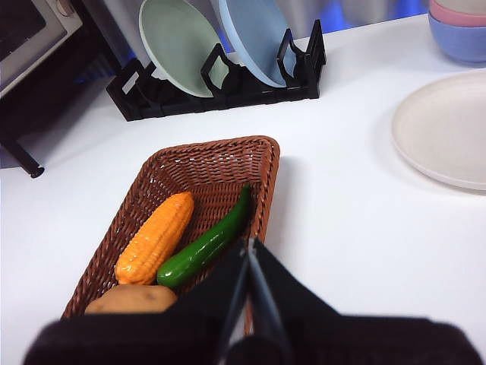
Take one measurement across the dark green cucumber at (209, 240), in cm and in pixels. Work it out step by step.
Real size ≈ 13.5 cm
Edges: (164, 285), (250, 202)
Size in the image = √((250 - 164)² + (285 - 202)²) = 120 px
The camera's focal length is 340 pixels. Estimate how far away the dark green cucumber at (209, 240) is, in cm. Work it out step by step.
Depth = focal length × real size / size in the image = 340 × 13.5 / 120 = 38.2 cm
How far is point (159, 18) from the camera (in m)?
0.598
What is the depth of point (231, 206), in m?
0.444
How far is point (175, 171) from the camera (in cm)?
49.0
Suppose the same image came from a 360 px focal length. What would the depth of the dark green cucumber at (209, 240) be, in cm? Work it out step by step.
Depth = focal length × real size / size in the image = 360 × 13.5 / 120 = 40.5 cm
